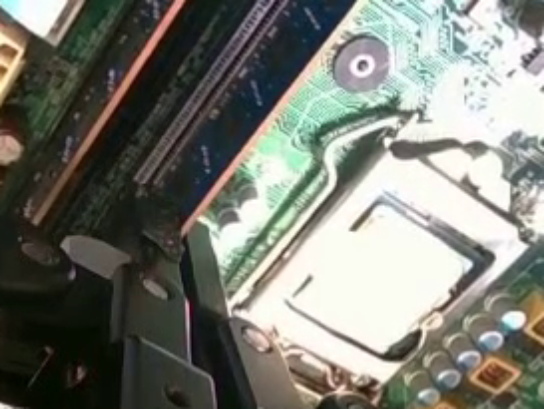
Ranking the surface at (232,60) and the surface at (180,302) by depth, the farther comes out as the surface at (232,60).
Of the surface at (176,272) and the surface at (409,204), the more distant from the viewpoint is the surface at (409,204).
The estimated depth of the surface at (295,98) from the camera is 17.5 cm.
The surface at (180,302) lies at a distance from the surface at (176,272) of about 1.0 cm.
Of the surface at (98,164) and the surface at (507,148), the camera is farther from the surface at (507,148).
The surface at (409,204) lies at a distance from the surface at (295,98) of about 3.7 cm.
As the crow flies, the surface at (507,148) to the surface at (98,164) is 9.2 cm.
